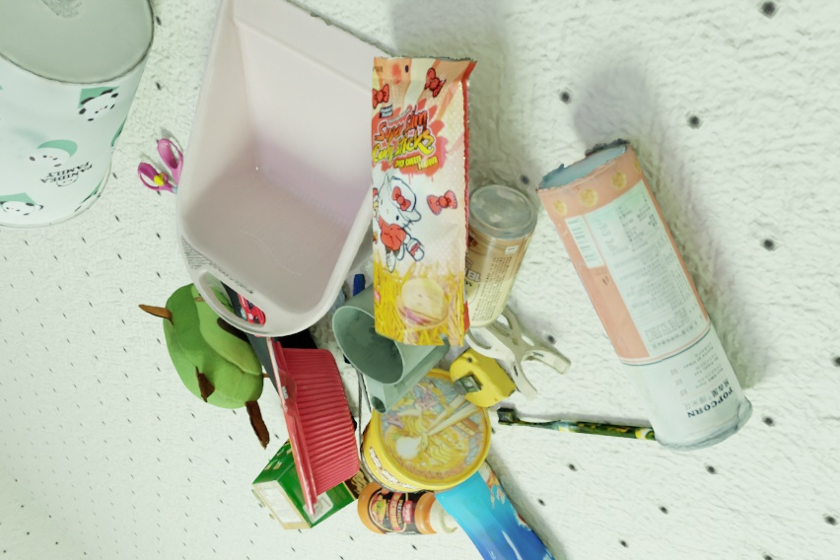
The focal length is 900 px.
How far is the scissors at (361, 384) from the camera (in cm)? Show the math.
Edge pixels: (354, 273), (359, 451)
Physical span across the view ≈ 17.9 cm
Apparent span = √((359 − 354)² + (451 − 273)²) = 178 px
Depth = focal length × physical span / apparent span = 900 × 17.9 / 178 = 90.5 cm
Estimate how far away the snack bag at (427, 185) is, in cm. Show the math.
Edge pixels: (422, 58), (416, 344)
Physical span across the view ≈ 21.4 cm
Apparent span = √((422 − 416)² + (344 − 58)²) = 286 px
Depth = focal length × physical span / apparent span = 900 × 21.4 / 286 = 67.3 cm
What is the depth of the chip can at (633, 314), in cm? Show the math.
Edge pixels: (577, 160), (716, 443)
Physical span across the view ≈ 21.9 cm
Apparent span = √((716 − 577)² + (443 − 160)²) = 315 px
Depth = focal length × physical span / apparent span = 900 × 21.9 / 315 = 62.6 cm
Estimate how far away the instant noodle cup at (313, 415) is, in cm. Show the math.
Edge pixels: (268, 338), (312, 513)
Physical span across the view ≈ 18.8 cm
Apparent span = √((312 − 268)² + (513 − 338)²) = 180 px
Depth = focal length × physical span / apparent span = 900 × 18.8 / 180 = 94.0 cm
